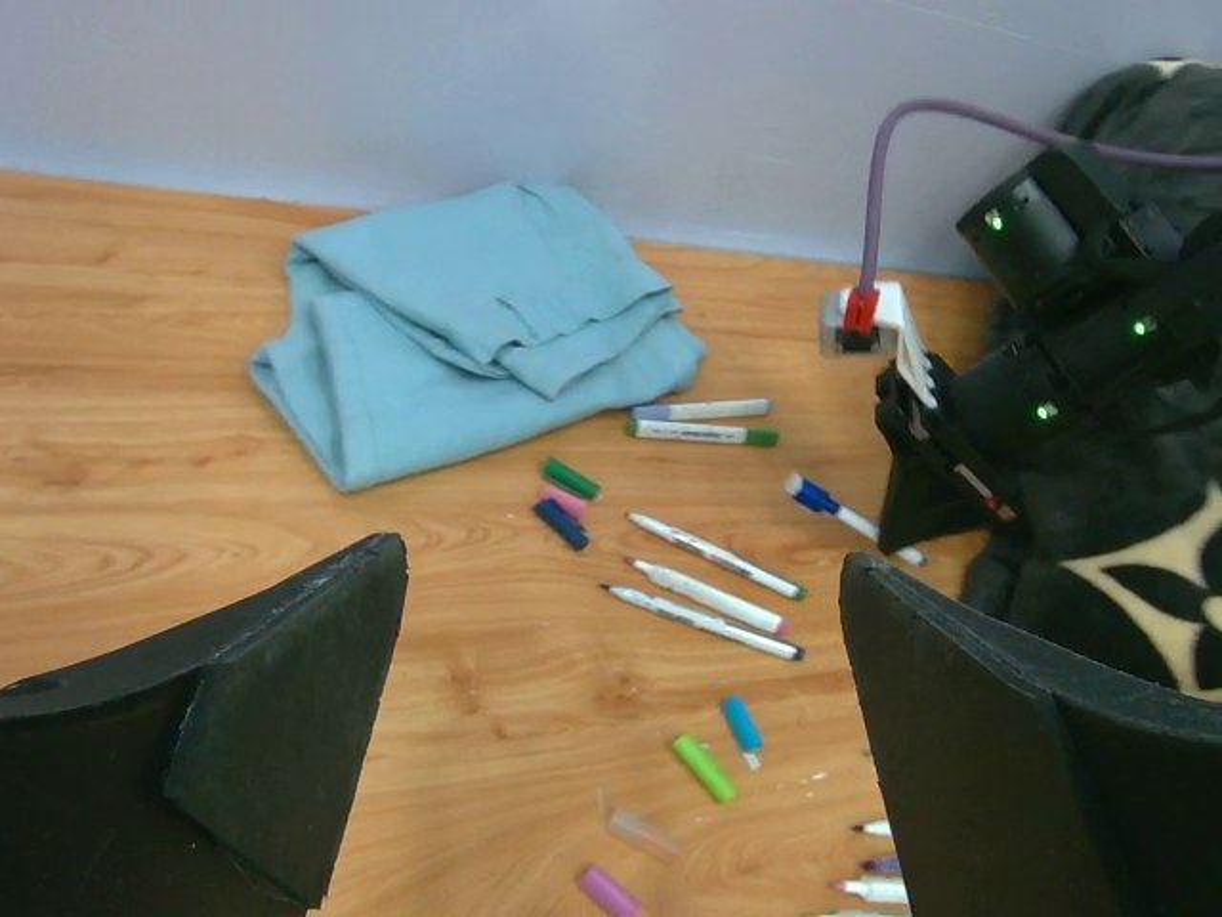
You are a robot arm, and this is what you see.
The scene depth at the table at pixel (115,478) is 0.425 meters.
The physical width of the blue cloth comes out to 0.302 meters.
